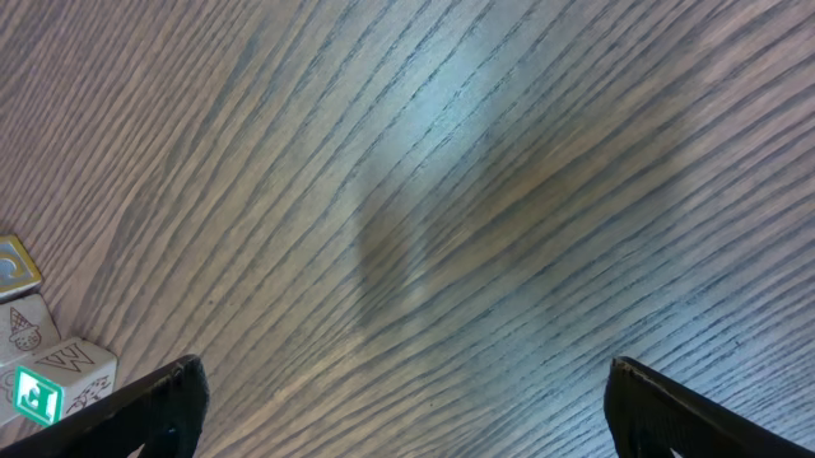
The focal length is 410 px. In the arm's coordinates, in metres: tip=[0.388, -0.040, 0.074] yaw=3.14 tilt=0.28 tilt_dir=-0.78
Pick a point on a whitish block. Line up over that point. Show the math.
Whitish block: at (29, 335)
Going straight down, the gripper lands at: (445, 265)
Offset right in the image ≈ -0.226 m
Offset up in the image ≈ -0.054 m
Image right, in the arm's axes = (cos(yaw), sin(yaw)) = (cos(3.14), sin(3.14)) = (-1.000, 0.002)
Image up, in the arm's axes = (-sin(yaw), cos(yaw)) = (-0.002, -1.000)
Move = offset right * image right + offset up * image up = -0.226 * (-1.000, 0.002) + (-0.054) * (-0.002, -1.000) = (0.226, 0.054) m
Target = tip + move = (0.388, -0.040) + (0.226, 0.054) = (0.614, 0.014) m
Distance to move = sqrt(0.226^2 + 0.054^2) = 0.232 m
Lined up before the move (within 0.02 m)? 0.232 >= 0.02, so no
